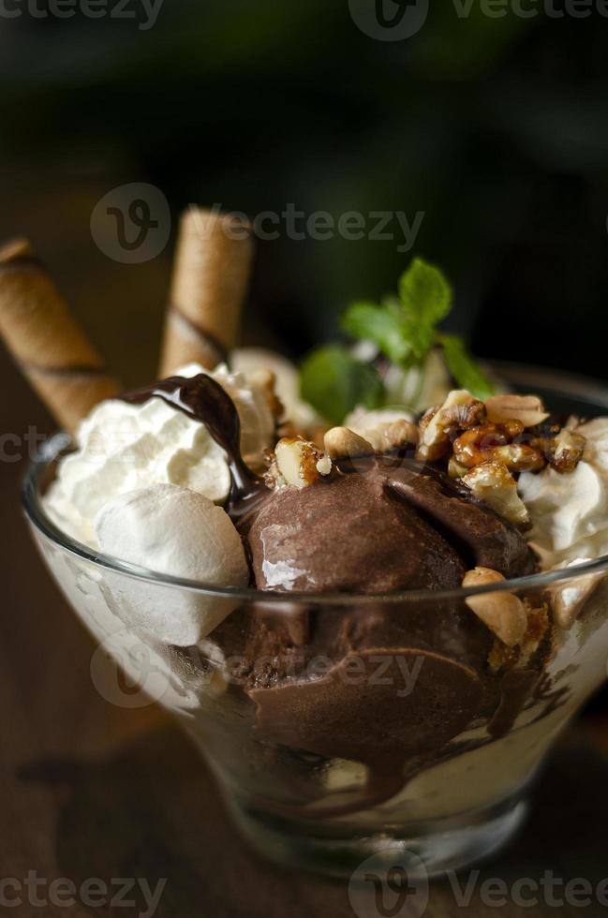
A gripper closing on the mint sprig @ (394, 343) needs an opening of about 41 millimetres.
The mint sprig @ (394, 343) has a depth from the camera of 335 millimetres.
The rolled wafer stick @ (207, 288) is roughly 18 millimetres across.
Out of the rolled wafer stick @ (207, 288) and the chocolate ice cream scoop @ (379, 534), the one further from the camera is the rolled wafer stick.
